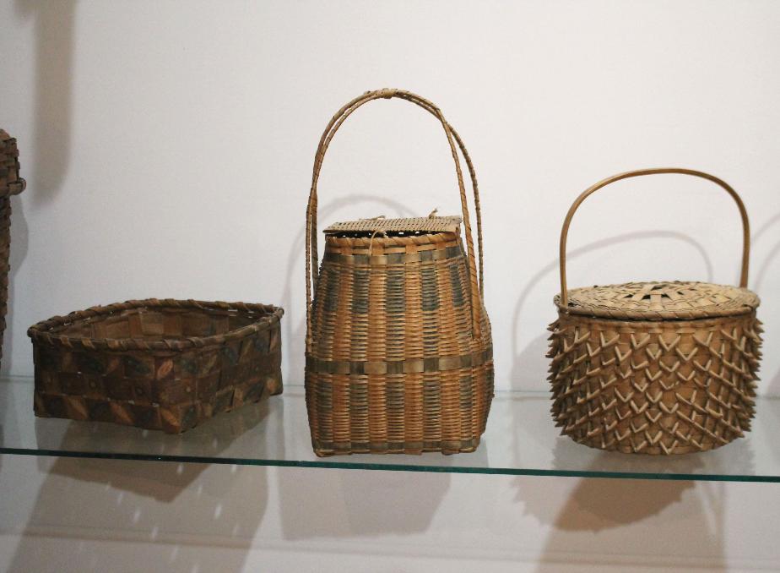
Query: Does the woven basket @ <397, 325> measure wider than 12 in across?
A: No
B: Yes
Result: A
Query: Does the basket handle @ <468, 233> measure wider than 15 in across?
A: Yes
B: No
Result: B
Query: What's the biggest dimension of the basket base @ <150, 410>?
A: 9.6 in
B: 40.8 in
C: 19.8 in
D: 4.6 in
Result: A
Query: What's your best estimate of how long the woven basket @ <397, 325> is?
A: 20.5 in
B: 31.8 in
C: 13.3 in
Result: C
Query: From the image, estimate how long the basket rim @ <143, 344> really is.
A: 2.7 in
B: 10.0 in
C: 6.5 in
D: 4.2 in
Result: B
Query: What's the camera depth reading for the woven basket @ <397, 325>?
A: 21.3 in
B: 210.0 in
C: 97.9 in
D: 45.6 in
Result: D
